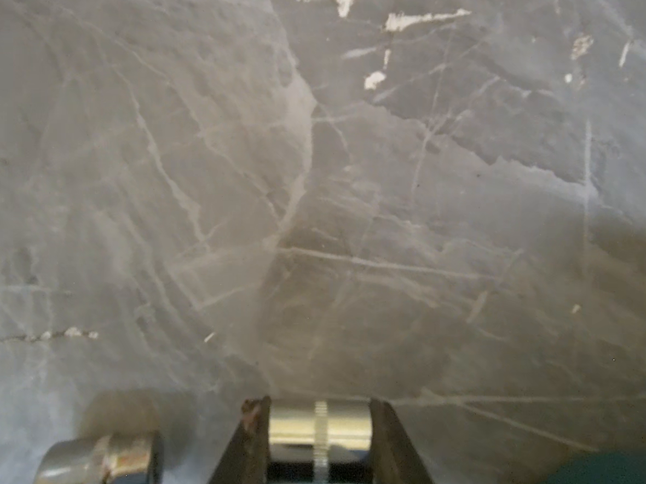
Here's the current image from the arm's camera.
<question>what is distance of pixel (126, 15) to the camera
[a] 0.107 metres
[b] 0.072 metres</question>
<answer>[a]</answer>
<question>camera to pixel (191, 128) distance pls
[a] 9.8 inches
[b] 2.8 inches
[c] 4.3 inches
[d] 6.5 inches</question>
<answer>[c]</answer>
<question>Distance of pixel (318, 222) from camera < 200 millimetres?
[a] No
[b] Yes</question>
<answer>[b]</answer>
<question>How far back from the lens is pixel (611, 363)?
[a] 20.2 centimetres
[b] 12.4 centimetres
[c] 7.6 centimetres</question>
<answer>[b]</answer>
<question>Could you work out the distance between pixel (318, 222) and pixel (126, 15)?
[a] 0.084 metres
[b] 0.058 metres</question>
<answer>[a]</answer>
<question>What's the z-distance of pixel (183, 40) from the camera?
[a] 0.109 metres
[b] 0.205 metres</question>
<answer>[a]</answer>
